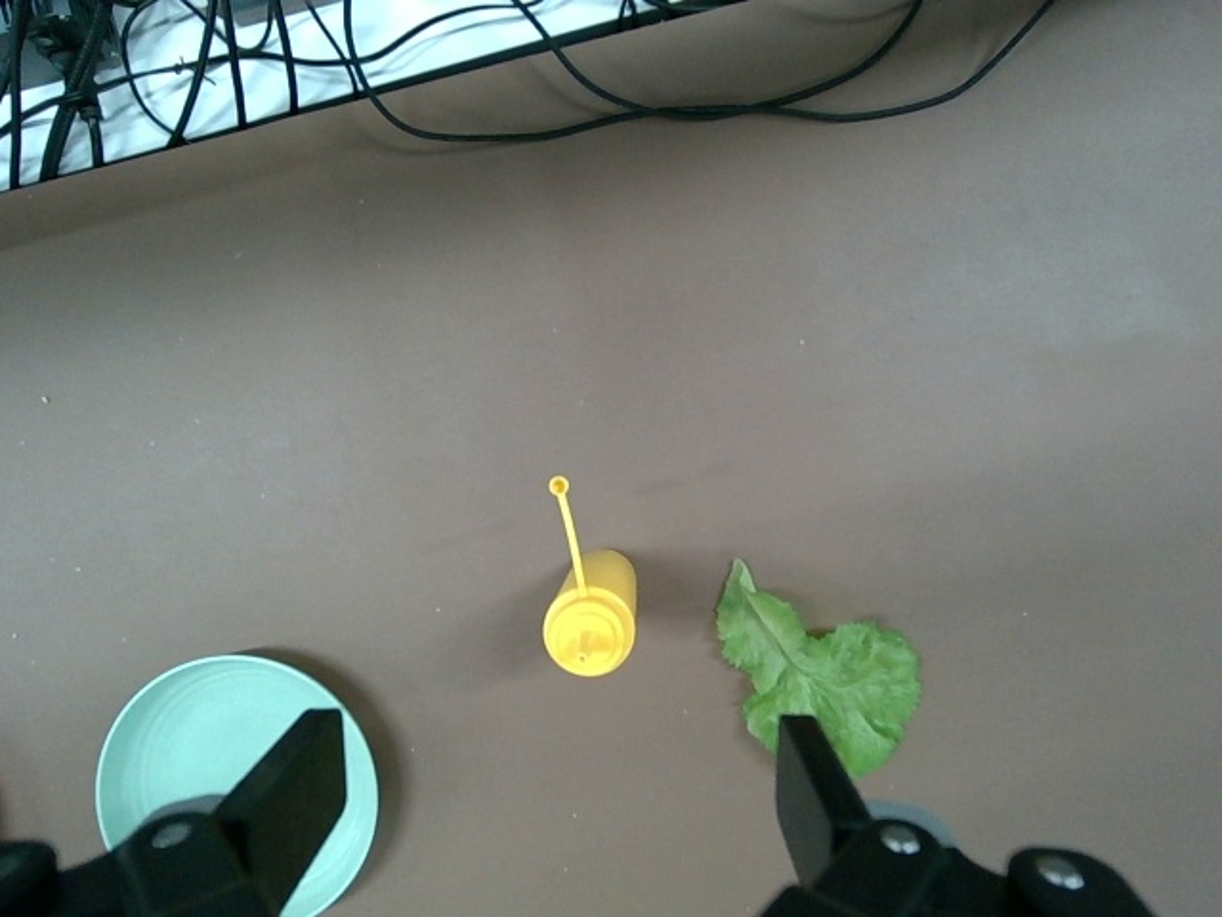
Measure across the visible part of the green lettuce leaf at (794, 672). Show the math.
Real size ≈ 14.2 cm
Edges: (720, 638), (906, 723)
Size in pixels = √((906 − 720)² + (723 − 638)²) = 205 px
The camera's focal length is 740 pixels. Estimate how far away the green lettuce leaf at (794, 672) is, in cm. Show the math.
Distance from the camera = focal length × real size ÷ size in pixels = 740 × 14.2 ÷ 205 = 51.3 cm
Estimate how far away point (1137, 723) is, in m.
0.508
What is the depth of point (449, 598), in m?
0.525
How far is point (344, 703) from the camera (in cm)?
52.9
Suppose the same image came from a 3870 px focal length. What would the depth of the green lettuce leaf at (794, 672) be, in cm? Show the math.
Distance from the camera = focal length × real size ÷ size in pixels = 3870 × 14.2 ÷ 205 = 268.1 cm
